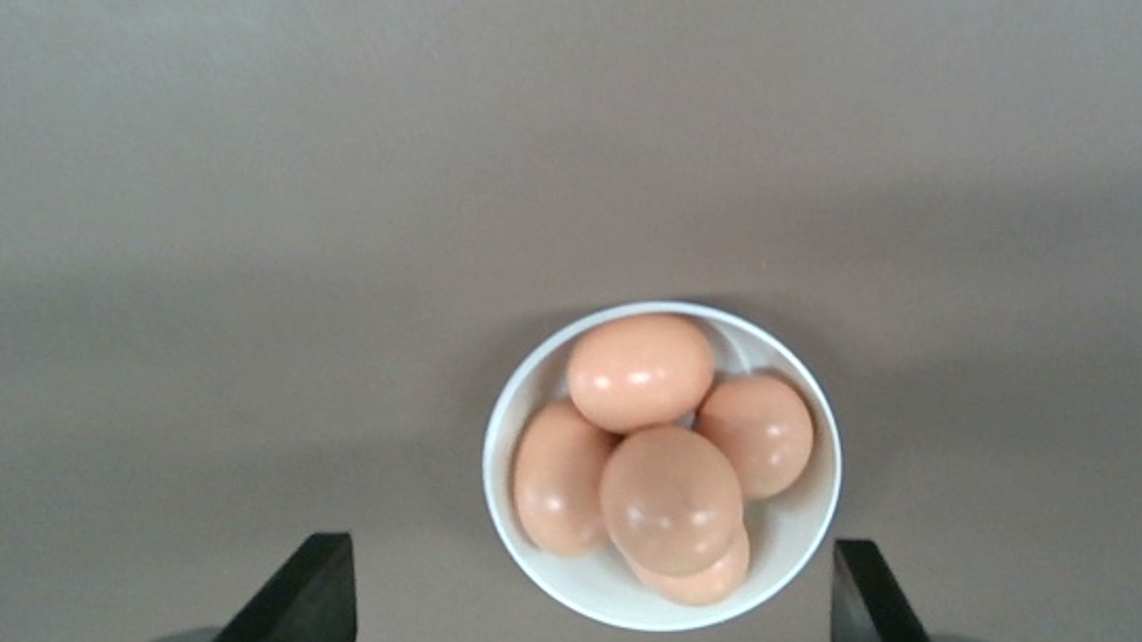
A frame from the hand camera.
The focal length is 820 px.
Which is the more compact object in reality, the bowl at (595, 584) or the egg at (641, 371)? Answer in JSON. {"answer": "egg"}
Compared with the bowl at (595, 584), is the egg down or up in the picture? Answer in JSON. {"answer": "up"}
